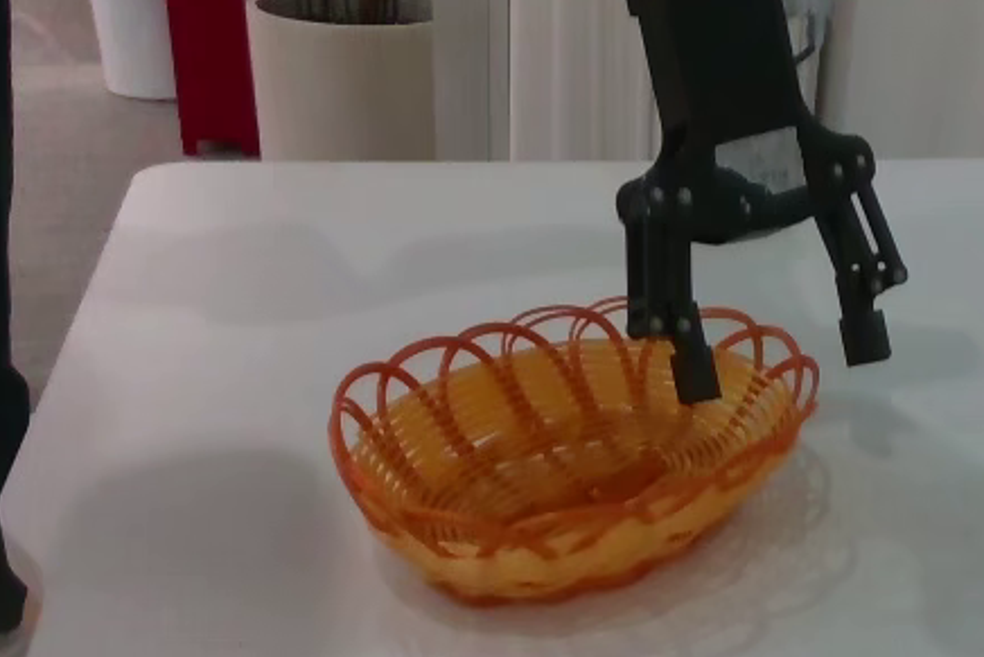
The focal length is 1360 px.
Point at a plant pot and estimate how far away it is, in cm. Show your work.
Pixel: (341, 91)
Endpoints: (253, 75), (432, 75)
Span in pixels = 432 − 253 = 179 px
Real span ≈ 28.9 cm
Distance from the camera = focal length × real span ÷ span in pixels = 1360 × 28.9 ÷ 179 = 219.6 cm
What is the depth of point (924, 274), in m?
0.700
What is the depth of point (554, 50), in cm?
174.8
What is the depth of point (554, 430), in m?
0.500
